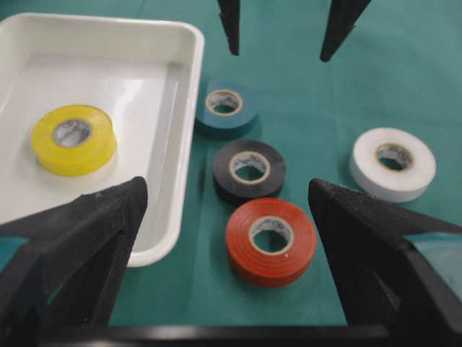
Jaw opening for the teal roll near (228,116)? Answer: 0.055 m
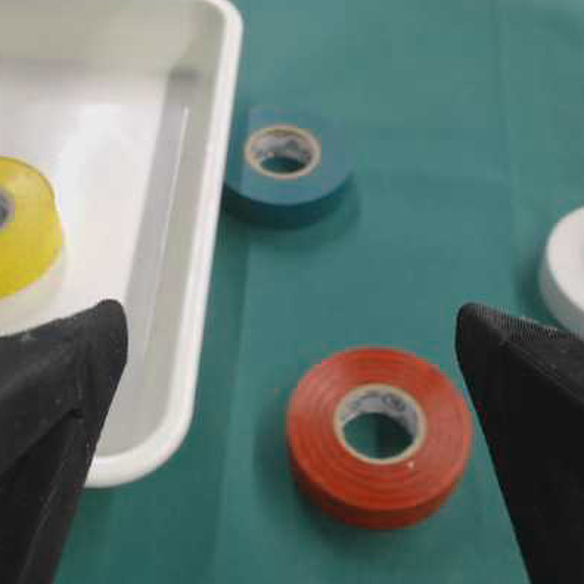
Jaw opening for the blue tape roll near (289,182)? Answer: 0.053 m
